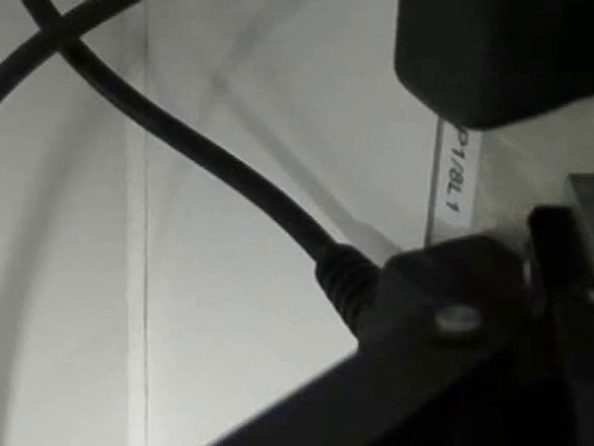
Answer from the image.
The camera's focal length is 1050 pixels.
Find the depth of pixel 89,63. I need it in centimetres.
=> 28.1 centimetres.
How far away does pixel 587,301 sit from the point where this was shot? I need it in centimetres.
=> 12.3 centimetres.
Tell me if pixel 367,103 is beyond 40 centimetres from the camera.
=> No.
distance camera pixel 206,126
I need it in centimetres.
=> 31.6 centimetres.
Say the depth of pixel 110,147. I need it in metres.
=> 0.363 metres.
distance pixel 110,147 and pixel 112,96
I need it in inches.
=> 3.4 inches.
